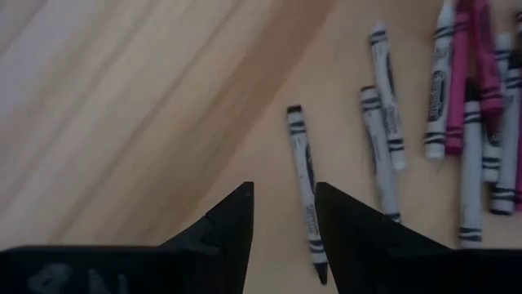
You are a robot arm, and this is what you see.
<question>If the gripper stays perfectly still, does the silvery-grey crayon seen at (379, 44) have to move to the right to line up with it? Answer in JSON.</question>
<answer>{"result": false}</answer>
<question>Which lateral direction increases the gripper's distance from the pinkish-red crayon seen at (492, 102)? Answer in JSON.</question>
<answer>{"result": "left"}</answer>
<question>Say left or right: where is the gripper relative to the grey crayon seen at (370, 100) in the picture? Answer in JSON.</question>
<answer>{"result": "left"}</answer>
